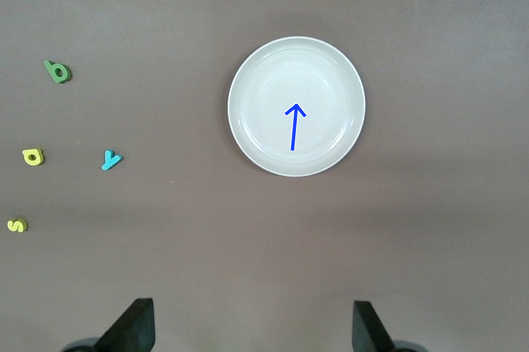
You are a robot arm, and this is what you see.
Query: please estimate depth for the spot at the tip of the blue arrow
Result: around 503mm
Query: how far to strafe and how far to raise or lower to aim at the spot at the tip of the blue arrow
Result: right by 40mm, then up by 138mm
